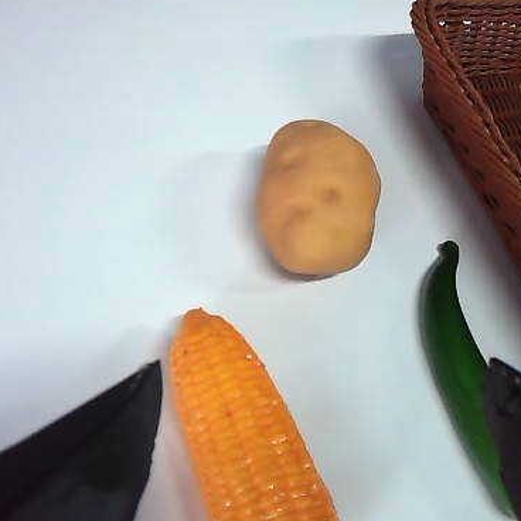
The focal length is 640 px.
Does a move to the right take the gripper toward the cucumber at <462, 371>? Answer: yep
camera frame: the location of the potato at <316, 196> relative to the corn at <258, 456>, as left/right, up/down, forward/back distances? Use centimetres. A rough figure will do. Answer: right 2 cm; up 10 cm; forward 7 cm
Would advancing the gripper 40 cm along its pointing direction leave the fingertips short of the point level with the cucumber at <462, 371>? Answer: nope
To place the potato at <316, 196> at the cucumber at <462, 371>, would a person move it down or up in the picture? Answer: down
